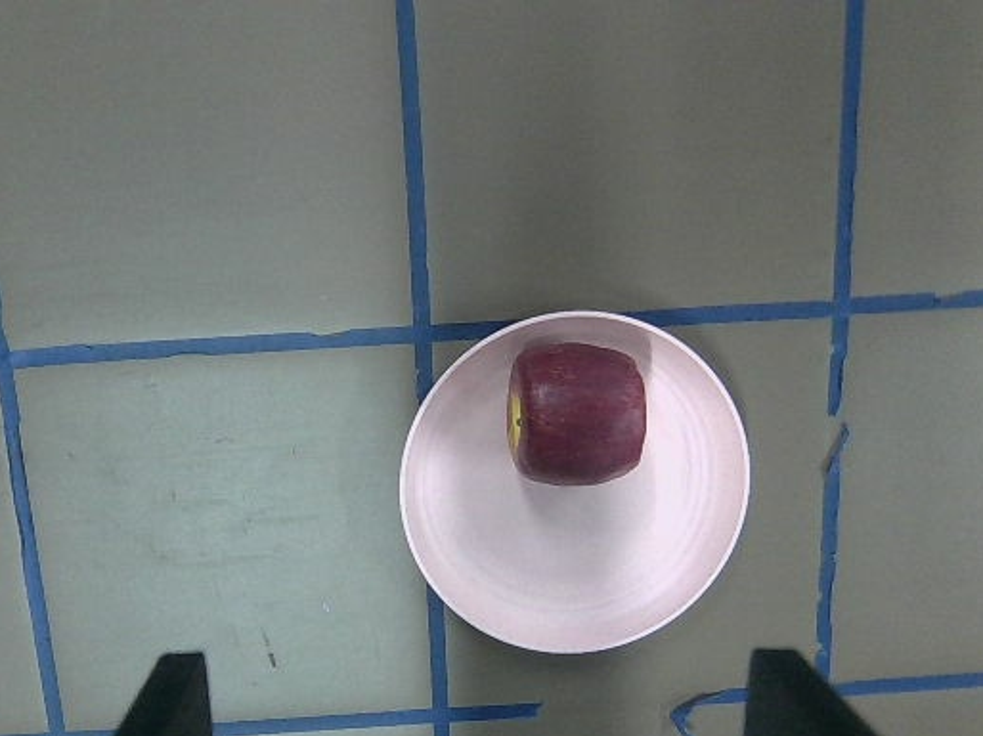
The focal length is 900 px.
Of the plate and the apple, which lies nearer to the camera? Tell me briefly.

The apple, it seems.

10 inches of clearance, enough for the plate?

yep

